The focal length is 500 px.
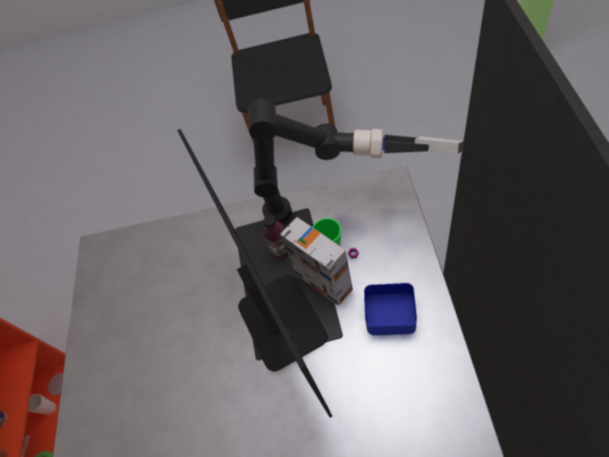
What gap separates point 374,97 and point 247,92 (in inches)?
32.13

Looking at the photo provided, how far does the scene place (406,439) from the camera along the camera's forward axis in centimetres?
107.8

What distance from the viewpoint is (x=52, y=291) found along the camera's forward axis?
7.960 feet

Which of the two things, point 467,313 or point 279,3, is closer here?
point 467,313

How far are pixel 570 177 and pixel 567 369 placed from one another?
0.430 m

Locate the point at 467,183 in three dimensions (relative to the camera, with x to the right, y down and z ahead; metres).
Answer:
(0.484, -0.133, 1.482)

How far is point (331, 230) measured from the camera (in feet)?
4.348

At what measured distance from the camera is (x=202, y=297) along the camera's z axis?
52.96 inches

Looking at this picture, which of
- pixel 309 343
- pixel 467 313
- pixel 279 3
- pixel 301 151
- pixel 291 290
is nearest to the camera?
pixel 309 343

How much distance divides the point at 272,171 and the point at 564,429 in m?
0.905

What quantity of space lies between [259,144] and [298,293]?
0.398 meters

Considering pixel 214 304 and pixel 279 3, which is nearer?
pixel 214 304

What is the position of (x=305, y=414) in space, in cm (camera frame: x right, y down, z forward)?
(0.3, 42.7, 114.0)

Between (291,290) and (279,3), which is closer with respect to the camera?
(291,290)

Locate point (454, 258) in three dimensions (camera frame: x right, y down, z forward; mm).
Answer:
(561, 112, 1853)

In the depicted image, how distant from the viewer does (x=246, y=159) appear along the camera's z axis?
2667mm

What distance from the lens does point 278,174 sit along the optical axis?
8.454 ft

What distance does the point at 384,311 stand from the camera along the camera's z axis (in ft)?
4.052

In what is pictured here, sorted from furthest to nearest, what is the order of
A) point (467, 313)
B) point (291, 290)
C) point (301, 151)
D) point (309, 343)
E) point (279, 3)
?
point (301, 151)
point (279, 3)
point (467, 313)
point (291, 290)
point (309, 343)

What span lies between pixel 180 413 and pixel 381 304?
55.4 cm

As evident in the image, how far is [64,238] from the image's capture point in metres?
2.588

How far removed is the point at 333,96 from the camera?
2808 mm

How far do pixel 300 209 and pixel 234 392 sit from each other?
53.5 centimetres
